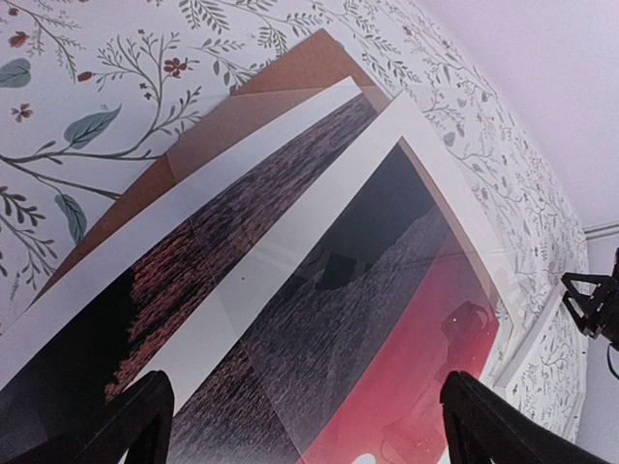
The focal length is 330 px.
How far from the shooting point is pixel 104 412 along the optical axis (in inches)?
2.50

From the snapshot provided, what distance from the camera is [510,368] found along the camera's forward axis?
297 millimetres

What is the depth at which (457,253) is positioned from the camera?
0.876 feet

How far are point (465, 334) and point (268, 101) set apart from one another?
24.4 centimetres

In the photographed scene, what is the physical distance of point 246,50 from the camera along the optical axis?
0.621 ft

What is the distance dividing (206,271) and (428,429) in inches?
8.12

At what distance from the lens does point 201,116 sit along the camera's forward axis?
0.17 m

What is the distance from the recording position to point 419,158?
26.1cm

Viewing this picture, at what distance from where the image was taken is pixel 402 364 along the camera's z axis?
0.678ft

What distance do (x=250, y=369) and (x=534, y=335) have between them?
1.293ft

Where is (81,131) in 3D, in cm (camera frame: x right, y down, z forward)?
(-10.7, -4.6, 12.8)

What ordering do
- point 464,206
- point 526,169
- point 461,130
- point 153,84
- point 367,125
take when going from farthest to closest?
point 526,169
point 461,130
point 464,206
point 367,125
point 153,84

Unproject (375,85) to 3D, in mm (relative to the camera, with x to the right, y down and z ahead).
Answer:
(57, -117, 252)

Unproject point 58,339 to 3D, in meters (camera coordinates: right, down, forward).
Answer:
(-0.105, 0.047, 0.106)

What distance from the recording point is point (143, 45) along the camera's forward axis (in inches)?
5.98

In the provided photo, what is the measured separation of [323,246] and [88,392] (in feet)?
0.47

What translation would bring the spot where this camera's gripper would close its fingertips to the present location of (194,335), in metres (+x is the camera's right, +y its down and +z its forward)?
(-0.051, -0.002, 0.046)

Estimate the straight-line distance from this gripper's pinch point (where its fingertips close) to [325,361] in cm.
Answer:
8.5

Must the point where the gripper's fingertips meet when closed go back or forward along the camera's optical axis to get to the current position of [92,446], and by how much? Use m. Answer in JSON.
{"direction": "back", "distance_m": 0.043}

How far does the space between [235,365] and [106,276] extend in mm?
73

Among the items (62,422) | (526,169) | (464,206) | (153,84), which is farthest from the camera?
(526,169)

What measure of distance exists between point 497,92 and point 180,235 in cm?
52.4

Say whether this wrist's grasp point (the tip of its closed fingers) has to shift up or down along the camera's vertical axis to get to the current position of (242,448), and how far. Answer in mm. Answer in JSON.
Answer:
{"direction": "down", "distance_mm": 59}

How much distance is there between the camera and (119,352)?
120 millimetres

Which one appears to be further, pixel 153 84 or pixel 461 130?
pixel 461 130

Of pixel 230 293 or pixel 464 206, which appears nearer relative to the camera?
pixel 230 293

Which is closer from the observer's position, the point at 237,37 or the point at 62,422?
the point at 62,422
